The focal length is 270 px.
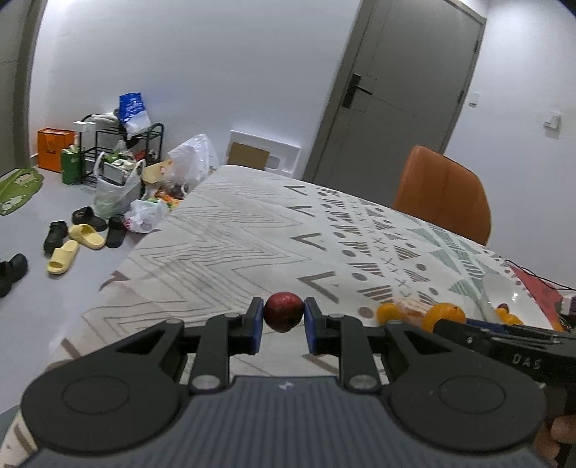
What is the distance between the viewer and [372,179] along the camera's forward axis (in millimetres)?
1718

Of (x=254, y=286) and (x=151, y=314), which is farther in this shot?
(x=254, y=286)

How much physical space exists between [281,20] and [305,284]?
165.2cm

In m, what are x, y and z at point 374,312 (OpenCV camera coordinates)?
(0.091, 0.074, 0.257)

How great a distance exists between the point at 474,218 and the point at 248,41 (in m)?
1.521

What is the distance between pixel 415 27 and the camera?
1153 mm

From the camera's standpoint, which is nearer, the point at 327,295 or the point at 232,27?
the point at 327,295

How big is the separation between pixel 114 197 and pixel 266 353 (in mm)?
1521

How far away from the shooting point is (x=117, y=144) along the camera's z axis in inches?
56.12

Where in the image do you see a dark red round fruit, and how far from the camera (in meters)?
[283,311], 0.134 meters

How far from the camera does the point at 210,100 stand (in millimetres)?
1480

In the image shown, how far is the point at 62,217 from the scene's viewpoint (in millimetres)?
1198

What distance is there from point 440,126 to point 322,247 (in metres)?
1.734

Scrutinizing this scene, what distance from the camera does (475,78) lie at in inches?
48.00

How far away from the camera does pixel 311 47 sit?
129.5 centimetres

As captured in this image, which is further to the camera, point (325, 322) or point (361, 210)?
point (361, 210)

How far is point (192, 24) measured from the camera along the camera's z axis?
118.7 cm

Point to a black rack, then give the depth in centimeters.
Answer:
(126, 144), 144.1 centimeters

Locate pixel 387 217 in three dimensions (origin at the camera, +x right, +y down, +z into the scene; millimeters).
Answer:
(198, -44, 493)

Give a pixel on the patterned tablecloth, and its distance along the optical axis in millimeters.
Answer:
(234, 234), 300 millimeters
